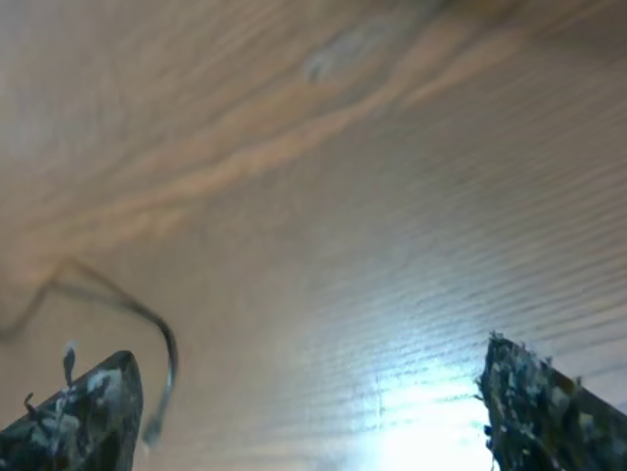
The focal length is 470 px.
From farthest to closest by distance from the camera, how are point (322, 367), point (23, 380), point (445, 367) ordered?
point (23, 380) → point (322, 367) → point (445, 367)

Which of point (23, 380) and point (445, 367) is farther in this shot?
point (23, 380)

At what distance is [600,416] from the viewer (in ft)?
0.22

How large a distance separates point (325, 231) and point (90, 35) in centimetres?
22.1

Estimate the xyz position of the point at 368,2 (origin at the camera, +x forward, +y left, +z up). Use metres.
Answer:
(0.256, -0.030, 0.128)

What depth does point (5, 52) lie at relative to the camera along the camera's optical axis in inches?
13.99

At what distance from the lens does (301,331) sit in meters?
0.29

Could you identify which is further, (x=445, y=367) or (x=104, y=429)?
(x=445, y=367)

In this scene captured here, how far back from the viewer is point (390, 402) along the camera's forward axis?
27.9cm

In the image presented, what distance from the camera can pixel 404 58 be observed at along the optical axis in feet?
0.83

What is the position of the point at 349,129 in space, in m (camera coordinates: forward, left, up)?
(0.268, -0.020, 0.060)

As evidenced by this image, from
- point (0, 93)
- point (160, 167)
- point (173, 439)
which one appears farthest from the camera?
point (0, 93)

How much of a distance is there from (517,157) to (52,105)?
322mm

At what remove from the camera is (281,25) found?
0.28 meters

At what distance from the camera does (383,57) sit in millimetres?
257

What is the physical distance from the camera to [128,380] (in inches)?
3.36

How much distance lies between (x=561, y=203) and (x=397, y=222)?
0.08 m

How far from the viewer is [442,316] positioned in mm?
262

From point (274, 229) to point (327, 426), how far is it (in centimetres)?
12.7

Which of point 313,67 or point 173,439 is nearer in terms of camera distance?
point 313,67

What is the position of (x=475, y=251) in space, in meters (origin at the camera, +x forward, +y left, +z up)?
(0.252, -0.086, -0.008)

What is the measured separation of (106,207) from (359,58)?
208 mm

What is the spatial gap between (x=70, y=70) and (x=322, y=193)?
21.4 cm
